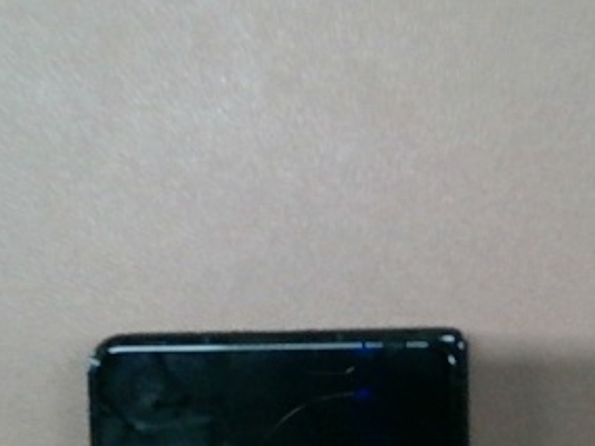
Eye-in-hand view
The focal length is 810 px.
- In this picture, how far from the camera is point [246, 1]? Measure in cm. Return JSON.
- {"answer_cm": 16.0}
- What depth would a depth sensor at the camera report for point [447, 36]? Measure in cm. Return JSON.
- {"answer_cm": 15.6}
- What's the camera's distance to point [99, 223]? Measure in cm. Return JSON.
- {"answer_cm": 16.1}
- what is distance of point [80, 225] to the camera
Measure in cm. Return JSON.
- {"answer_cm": 16.1}
- Compute the depth of point [453, 202] in camera coordinates. Measure in cm. Return JSON.
- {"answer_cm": 15.5}
- camera to point [158, 308] distance pls
Measure in cm. Return JSON.
- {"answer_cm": 15.9}
- Calculate the distance from point [447, 36] to point [158, 308]. Measure in cm. Return JSON.
- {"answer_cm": 7.6}
